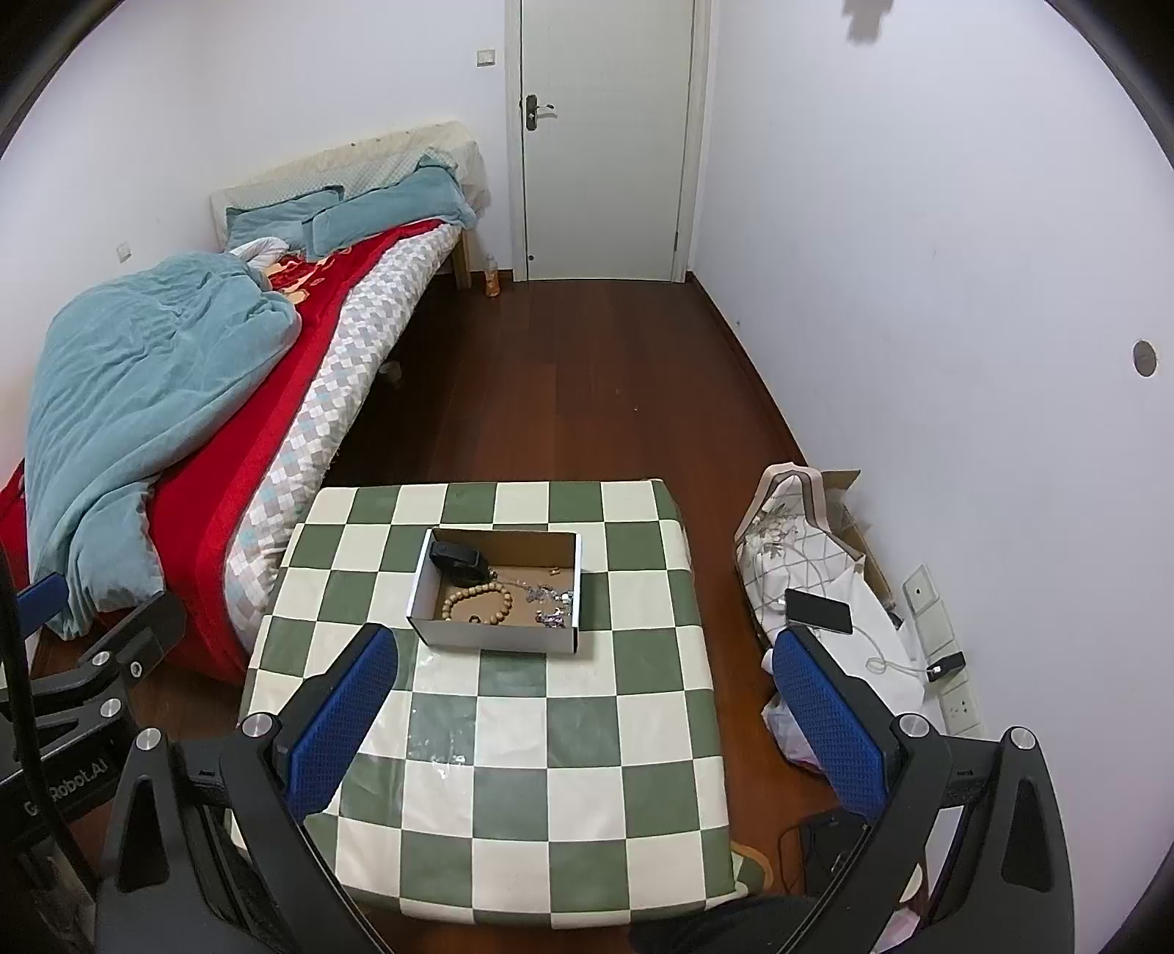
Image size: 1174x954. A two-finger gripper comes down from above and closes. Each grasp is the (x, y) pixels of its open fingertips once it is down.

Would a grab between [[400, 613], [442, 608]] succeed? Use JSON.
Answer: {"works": true}

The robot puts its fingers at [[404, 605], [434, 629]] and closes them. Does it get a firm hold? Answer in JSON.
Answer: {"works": false, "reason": "finger_hits_object"}

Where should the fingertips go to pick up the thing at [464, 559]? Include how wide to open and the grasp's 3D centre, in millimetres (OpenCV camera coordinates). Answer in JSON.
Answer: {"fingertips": [[473, 617], [484, 655]], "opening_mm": 48, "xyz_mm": [-114, 149, 467]}

